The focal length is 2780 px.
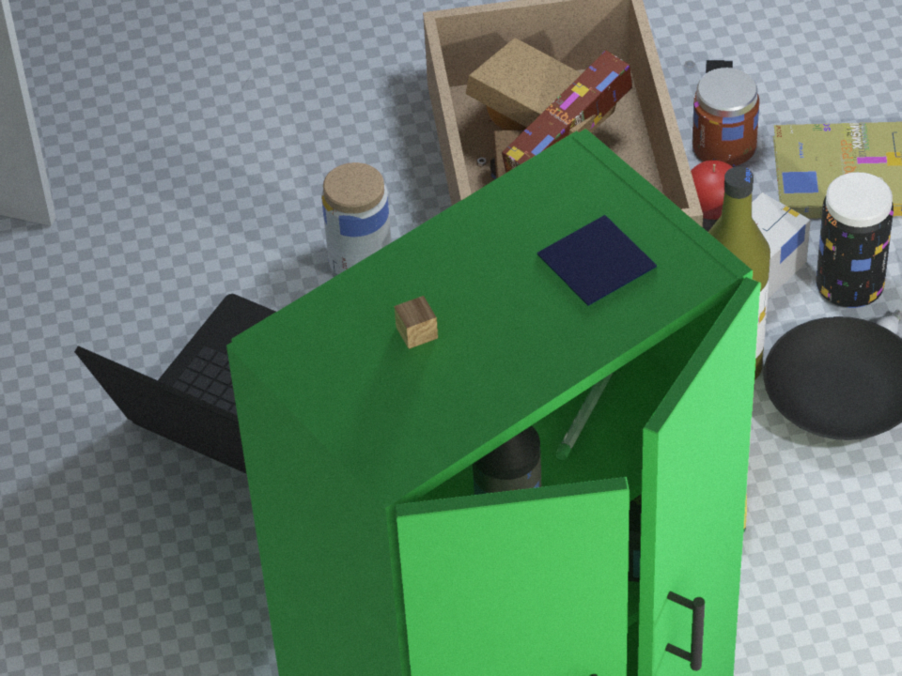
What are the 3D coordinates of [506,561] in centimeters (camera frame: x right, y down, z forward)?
(4.6, 18.4, 227.6)

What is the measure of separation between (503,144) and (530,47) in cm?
13.6

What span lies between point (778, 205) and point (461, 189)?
0.36 meters

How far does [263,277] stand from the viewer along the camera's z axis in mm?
3200

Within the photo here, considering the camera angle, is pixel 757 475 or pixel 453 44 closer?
pixel 757 475

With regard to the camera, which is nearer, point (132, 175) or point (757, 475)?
point (757, 475)

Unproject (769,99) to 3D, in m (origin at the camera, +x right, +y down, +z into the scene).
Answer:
(0.385, -0.287, 3.352)

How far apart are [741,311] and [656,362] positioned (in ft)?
0.77

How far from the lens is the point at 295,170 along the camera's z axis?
3308 mm

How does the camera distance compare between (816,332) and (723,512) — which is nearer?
(723,512)

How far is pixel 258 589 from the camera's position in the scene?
9.575ft

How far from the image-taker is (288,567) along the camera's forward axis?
98.86 inches

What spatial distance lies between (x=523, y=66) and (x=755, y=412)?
1.699ft

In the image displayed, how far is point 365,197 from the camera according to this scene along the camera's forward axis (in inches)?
121.97

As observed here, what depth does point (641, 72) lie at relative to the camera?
3.31 metres

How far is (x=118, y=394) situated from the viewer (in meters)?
2.98

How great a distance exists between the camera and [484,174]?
3.29m
